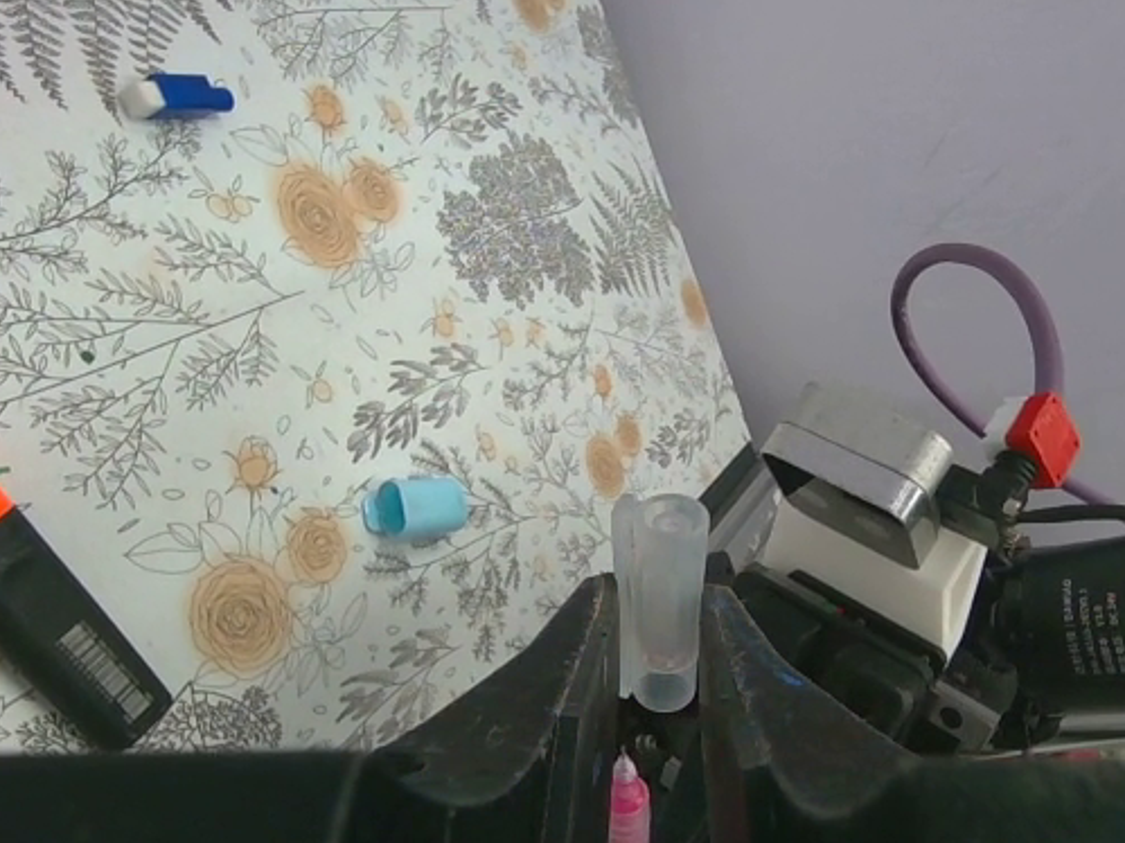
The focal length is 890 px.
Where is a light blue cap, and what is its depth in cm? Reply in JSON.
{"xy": [404, 508], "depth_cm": 35.7}
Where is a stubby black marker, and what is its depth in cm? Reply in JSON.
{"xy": [23, 598], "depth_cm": 23.3}
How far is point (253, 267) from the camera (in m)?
0.34
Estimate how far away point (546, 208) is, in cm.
53.1
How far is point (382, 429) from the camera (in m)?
0.38
